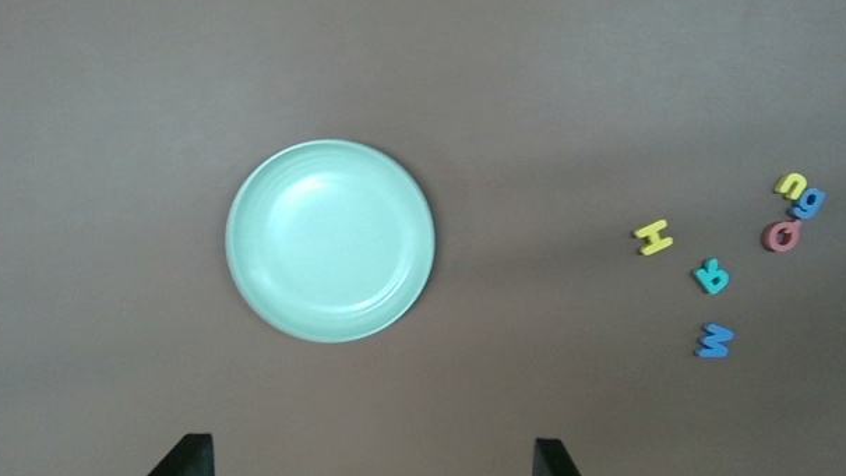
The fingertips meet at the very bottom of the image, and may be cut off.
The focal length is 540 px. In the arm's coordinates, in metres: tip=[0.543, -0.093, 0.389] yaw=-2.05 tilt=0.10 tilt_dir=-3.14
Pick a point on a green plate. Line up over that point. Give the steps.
Green plate: pixel (331, 239)
Spot straight below the gripper: (380, 254)
Gap right in the image ≈ -0.049 m
Gap up in the image ≈ 0.016 m
Image right, in the arm's axes = (cos(yaw), sin(yaw)) = (cos(-2.05), sin(-2.05)) = (-0.461, -0.887)
Image up, in the arm's axes = (-sin(yaw), cos(yaw)) = (0.887, -0.461)
Move = gap right × image right + gap up × image up = -0.049 × (-0.461, -0.887) + 0.016 × (0.887, -0.461) = (0.037, 0.036) m
Goal = tip + move = (0.543, -0.093) + (0.037, 0.036) = (0.580, -0.057) m
Length of the move = √(0.037² + 0.036²) = 0.052 m
Lined up to begin with (within 0.02 m)? 0.052 ≥ 0.02, so no
